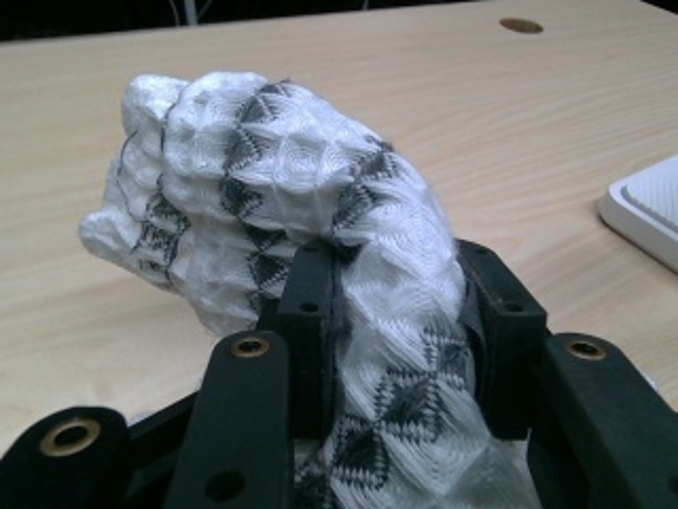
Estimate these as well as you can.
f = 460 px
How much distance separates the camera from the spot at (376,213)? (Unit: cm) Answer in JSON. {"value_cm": 9.1}
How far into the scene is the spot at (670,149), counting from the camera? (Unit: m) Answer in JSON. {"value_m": 0.337}
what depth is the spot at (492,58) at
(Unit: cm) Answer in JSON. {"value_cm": 44.0}
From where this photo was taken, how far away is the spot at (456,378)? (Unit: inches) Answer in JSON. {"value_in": 3.0}
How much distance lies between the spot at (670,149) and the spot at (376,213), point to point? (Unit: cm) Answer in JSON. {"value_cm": 35.4}
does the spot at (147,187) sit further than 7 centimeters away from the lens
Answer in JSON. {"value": true}
